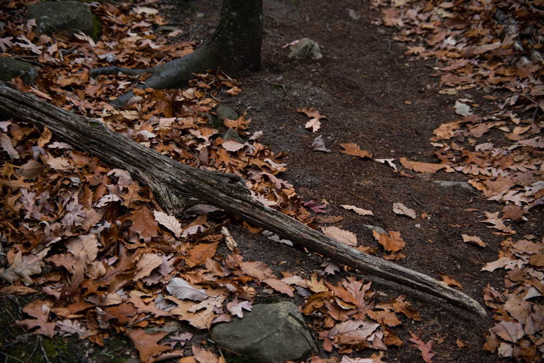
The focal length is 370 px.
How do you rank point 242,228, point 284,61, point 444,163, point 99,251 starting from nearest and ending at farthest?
point 99,251, point 242,228, point 444,163, point 284,61

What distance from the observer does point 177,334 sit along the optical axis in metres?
2.43

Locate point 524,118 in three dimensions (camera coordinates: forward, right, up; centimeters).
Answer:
(467, 318, 79)

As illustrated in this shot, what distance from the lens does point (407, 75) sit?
6.02m

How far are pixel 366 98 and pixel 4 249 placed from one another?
4655mm

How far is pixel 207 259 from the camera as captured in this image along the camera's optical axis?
2.88 meters

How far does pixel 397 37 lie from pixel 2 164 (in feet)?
21.6

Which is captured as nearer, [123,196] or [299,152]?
[123,196]

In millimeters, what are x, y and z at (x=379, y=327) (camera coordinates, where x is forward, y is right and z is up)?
(2674, 775, -1051)

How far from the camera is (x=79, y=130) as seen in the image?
3.33m

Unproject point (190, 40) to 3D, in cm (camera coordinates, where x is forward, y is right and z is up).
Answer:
(612, -135, 233)

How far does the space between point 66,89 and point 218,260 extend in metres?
3.02

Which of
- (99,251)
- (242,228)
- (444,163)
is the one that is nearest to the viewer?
(99,251)

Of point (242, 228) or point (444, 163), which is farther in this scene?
point (444, 163)

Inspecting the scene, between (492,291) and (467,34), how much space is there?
16.5 feet

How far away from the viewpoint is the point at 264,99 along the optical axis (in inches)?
199

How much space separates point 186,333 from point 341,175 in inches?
96.0

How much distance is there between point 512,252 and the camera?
10.6ft

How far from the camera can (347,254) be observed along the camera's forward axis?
2.96 m

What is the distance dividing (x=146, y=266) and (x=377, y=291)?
5.85 ft

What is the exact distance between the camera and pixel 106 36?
5.74 meters

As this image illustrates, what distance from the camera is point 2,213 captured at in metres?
2.71

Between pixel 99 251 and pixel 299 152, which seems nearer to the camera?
pixel 99 251
